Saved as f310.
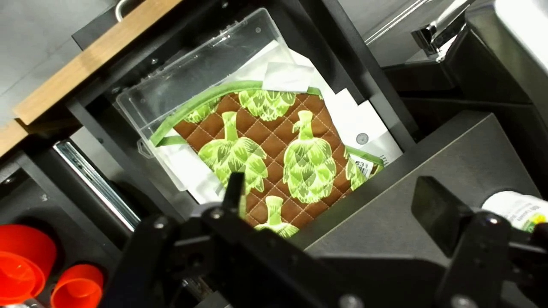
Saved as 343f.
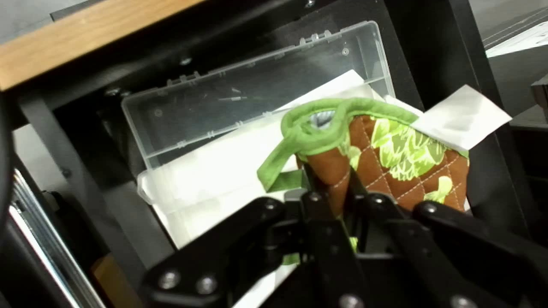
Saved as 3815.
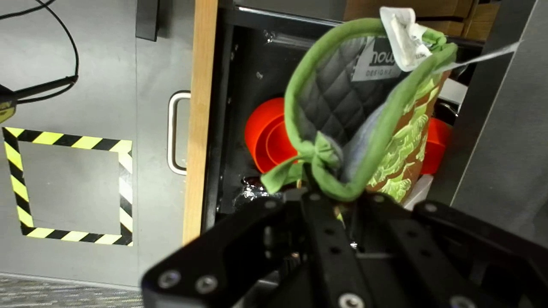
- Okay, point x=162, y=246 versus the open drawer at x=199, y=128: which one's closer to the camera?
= open drawer at x=199, y=128
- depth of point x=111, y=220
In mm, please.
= 1303
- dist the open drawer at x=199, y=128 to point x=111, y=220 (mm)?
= 1185
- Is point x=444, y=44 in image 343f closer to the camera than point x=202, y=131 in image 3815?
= yes
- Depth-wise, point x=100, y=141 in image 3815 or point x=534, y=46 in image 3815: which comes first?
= point x=534, y=46 in image 3815
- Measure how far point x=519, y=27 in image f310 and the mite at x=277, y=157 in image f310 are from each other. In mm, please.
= 219
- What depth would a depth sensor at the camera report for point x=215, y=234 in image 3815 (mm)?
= 102
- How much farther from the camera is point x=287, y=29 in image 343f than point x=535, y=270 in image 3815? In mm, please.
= 160
